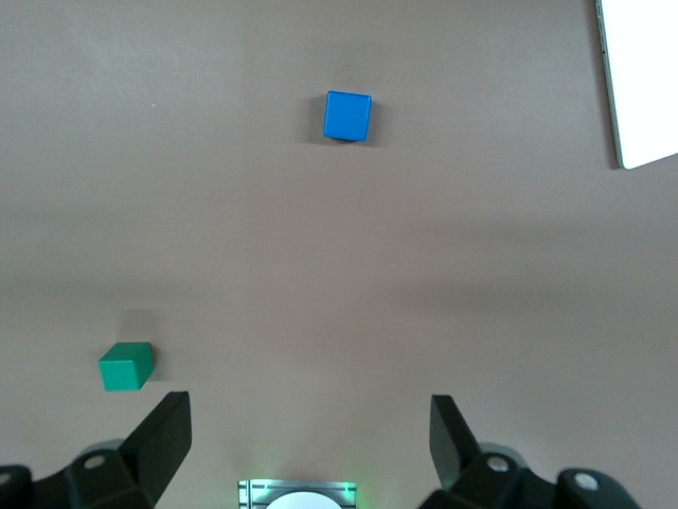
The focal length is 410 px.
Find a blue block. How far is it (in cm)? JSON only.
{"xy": [346, 111], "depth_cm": 45.9}
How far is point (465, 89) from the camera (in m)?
0.499
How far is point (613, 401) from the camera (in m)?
0.640
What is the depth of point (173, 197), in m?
0.531
